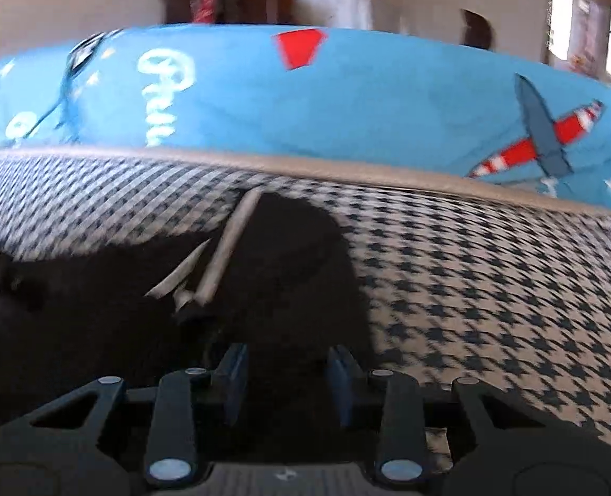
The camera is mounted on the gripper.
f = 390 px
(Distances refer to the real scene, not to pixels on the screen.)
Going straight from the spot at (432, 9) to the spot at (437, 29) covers 0.23 m.
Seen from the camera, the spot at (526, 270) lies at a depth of 0.29 m.
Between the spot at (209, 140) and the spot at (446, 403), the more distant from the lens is the spot at (209, 140).
